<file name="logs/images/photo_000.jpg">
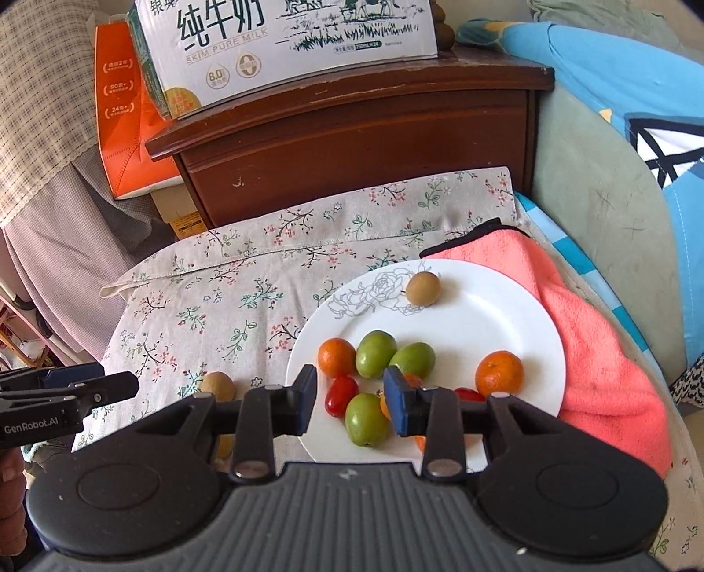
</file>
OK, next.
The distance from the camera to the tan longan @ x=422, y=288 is 253 mm.
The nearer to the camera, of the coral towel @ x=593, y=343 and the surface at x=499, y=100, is the coral towel @ x=593, y=343.
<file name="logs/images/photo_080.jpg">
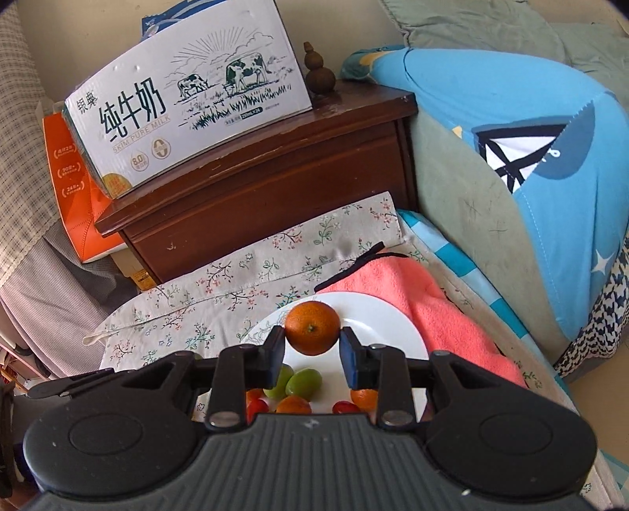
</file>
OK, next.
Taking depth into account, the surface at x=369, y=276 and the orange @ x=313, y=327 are 178 mm apart.
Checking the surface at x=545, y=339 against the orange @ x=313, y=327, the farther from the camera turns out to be the surface at x=545, y=339.
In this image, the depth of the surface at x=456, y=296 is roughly 294 mm.
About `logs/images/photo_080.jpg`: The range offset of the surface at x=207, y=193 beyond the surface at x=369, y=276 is 68 mm.
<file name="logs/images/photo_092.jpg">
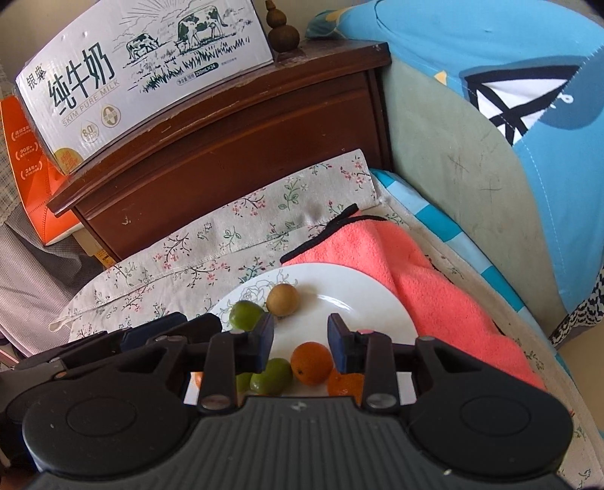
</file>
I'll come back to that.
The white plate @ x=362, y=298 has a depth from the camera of 219 mm.
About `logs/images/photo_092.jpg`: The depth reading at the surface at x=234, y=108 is 270 mm.
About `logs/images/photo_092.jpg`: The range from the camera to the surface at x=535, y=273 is 169 mm.
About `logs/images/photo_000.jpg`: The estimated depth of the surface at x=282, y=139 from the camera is 333 mm.
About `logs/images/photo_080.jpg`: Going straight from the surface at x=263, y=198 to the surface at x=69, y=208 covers 430 mm.
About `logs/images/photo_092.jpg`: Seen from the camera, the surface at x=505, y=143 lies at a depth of 155 mm.
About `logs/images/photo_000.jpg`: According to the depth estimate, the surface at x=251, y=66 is 305 mm from the camera.
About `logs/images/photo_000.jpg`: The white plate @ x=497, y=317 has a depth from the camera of 236 mm.
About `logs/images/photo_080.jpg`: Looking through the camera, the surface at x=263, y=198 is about 390 mm away.
